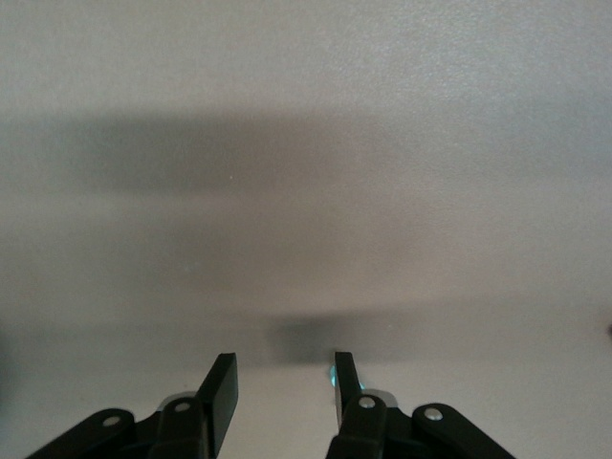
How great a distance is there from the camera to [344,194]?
0.155 metres

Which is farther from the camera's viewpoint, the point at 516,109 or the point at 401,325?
the point at 401,325

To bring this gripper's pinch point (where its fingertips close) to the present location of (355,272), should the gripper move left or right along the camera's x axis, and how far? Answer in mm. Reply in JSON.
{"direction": "right", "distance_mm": 31}

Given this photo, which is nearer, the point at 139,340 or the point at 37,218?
the point at 37,218

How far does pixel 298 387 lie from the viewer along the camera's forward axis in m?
0.190

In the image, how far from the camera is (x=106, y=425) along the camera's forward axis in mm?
104

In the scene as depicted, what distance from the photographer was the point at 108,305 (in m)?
0.174

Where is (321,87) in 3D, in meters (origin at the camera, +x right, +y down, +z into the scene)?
(0.005, -0.056, 0.141)

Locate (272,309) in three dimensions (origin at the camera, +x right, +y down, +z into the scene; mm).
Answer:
(-17, 36, 174)

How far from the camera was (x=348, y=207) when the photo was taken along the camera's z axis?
15.7 cm

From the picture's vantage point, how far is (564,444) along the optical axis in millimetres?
203

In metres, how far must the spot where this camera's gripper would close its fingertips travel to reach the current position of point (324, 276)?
0.046

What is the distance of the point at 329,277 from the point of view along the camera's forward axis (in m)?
0.168

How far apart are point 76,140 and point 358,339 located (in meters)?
0.151

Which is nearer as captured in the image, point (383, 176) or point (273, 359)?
point (383, 176)

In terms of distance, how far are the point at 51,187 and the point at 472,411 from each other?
0.754 ft

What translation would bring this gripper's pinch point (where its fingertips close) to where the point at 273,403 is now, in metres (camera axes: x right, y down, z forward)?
(-0.008, 0.027, 0.029)

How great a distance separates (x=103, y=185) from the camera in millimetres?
154

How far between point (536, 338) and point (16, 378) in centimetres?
26.2

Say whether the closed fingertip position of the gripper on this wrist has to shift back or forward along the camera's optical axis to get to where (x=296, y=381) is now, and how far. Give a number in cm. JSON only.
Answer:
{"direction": "forward", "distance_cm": 2.4}

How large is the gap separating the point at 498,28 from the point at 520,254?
0.306ft

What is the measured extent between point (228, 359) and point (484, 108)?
14.2cm

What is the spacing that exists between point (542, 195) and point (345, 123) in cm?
8.9

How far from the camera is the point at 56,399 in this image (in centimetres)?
19.3

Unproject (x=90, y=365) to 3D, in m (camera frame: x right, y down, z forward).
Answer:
(-0.110, 0.067, 0.185)
